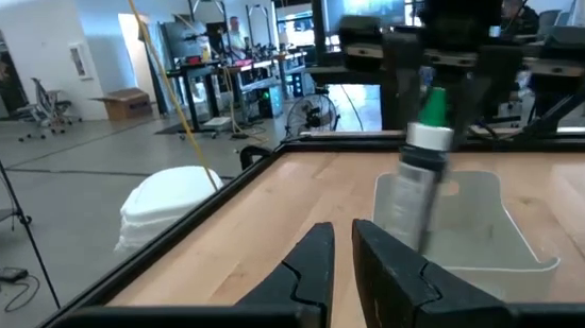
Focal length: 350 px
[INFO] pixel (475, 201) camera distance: 39.6 cm
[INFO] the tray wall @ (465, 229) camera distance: 41.3 cm
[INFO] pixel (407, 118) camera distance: 24.2 cm
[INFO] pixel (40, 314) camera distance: 170.8 cm
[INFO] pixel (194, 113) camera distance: 464.9 cm
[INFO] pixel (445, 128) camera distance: 22.6 cm
